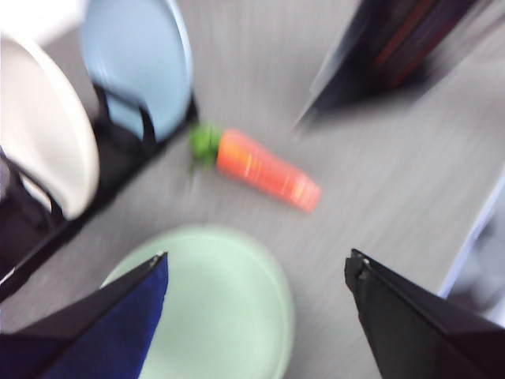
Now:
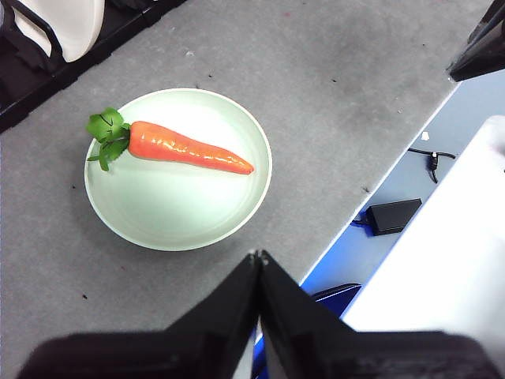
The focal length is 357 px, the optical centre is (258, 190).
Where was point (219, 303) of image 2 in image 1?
on the gripper
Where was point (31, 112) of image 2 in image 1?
[34, 272]
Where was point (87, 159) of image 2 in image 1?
hidden
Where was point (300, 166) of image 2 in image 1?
[326, 307]
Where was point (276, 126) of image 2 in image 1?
[293, 258]
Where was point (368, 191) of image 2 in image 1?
hidden
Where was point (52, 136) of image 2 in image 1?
[53, 299]
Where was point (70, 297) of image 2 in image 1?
out of view
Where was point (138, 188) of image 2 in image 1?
hidden
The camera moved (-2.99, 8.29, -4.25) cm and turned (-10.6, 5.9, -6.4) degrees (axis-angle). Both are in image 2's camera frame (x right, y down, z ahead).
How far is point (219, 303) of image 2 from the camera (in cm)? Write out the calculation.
In image 1: it moves with the camera, so can't triangulate
Depth by eye ≈ 9.1 cm
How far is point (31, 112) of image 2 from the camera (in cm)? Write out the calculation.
In image 1: (34, 272)
Lens distortion: small
Corrected for the turn = (34, 272) rotated by (10.6, -5.9, 6.4) degrees = (-20, 179)
Disparity in y = 179 − 112 = 67 px
Pixels from centre = 179 − 190 = -11 px
Depth = (focal length × move down − pixels from centre × move ahead) / disparity = (357 × 8.29 − (-11) × (-4.25)) / 67 = (2959.53 − 46.75) / 67 = 2912.78 / 67 = 43.5 cm
